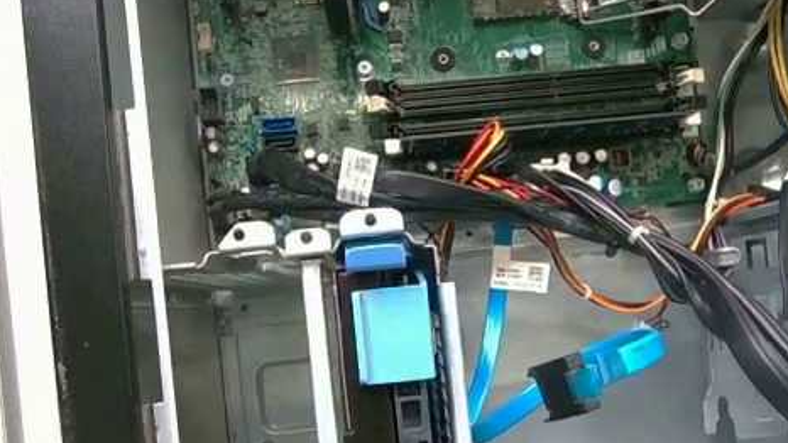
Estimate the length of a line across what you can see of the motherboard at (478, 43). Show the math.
Real size ≈ 24.4 cm
Edges: (193, 43), (692, 43)
Apparent size = 692 − 193 = 499 px
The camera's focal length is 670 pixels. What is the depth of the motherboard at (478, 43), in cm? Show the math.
Depth = focal length × real size ÷ apparent size = 670 × 24.4 ÷ 499 = 32.8 cm
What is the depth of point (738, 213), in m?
0.298
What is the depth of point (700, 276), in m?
0.255
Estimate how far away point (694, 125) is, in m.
0.330
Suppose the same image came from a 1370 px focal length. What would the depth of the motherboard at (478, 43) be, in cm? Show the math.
Depth = focal length × real size ÷ apparent size = 1370 × 24.4 ÷ 499 = 67.0 cm
